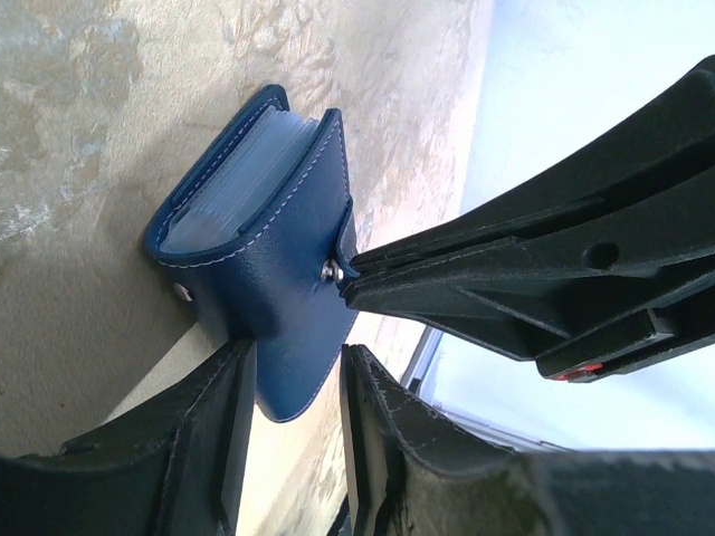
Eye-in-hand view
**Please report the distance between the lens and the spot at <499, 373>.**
82.9 cm

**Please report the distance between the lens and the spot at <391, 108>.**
28.3 cm

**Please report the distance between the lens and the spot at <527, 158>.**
61.6 cm

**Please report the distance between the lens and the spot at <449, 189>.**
53.7 cm

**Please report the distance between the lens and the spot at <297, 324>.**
16.3 cm

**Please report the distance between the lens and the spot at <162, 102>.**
11.7 cm

